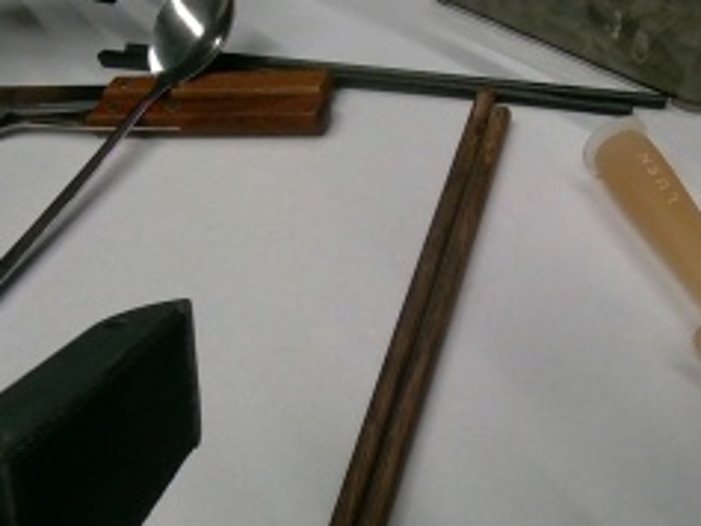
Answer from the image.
- Determine whether the point at <291, 249> is positioned farther from the camera than the pale-handled utensil located at <693, 255>. Return a boolean.
- true
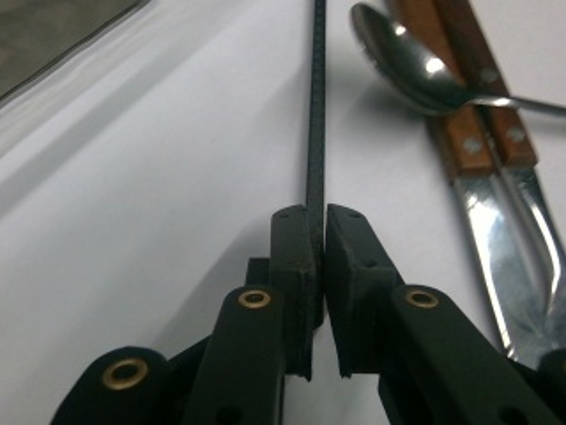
- Determine whether the thin black chopstick located at <315, 98> is positioned farther from the camera than the white table located at <126, 204>. Return a boolean.
- true
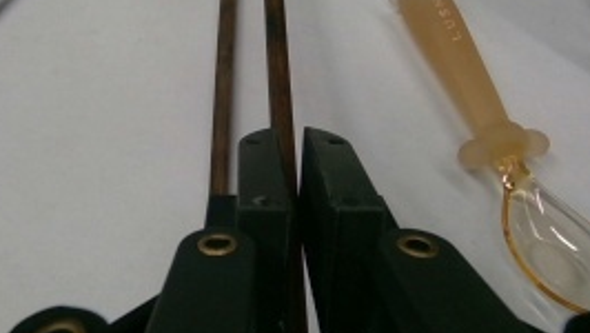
- Determine whether the point at <56, 256> is positioned farther from the camera than the point at <189, 47>. Return a boolean.
- false
